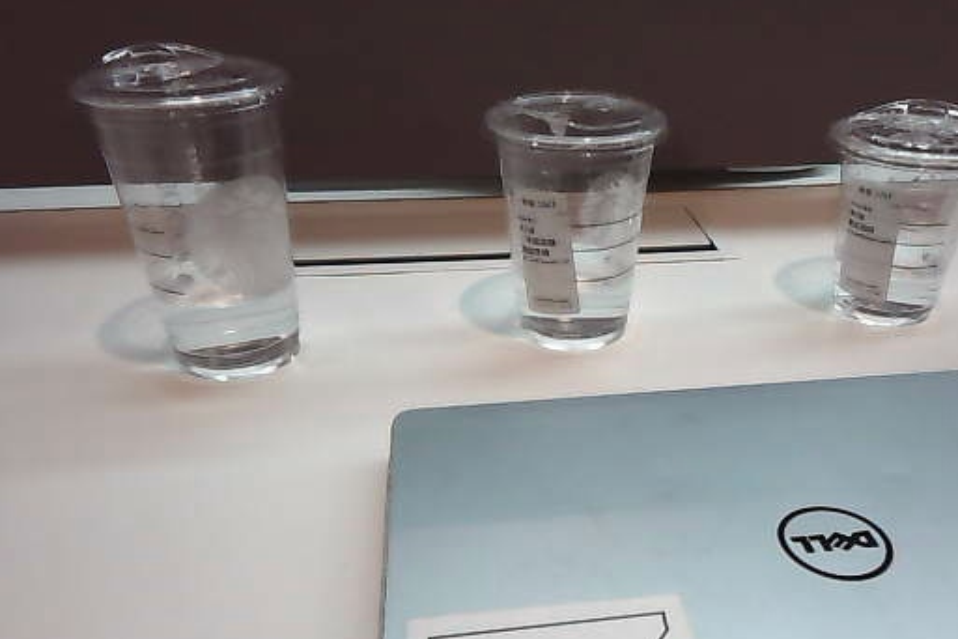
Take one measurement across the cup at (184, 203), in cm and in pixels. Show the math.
Real size ≈ 16.3 cm
Endpoints: (176, 44), (194, 372)
Size in pixels = √((194 - 176)² + (372 - 44)²) = 328 px
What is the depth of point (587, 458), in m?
0.36
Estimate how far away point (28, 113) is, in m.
0.63
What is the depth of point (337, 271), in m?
0.58
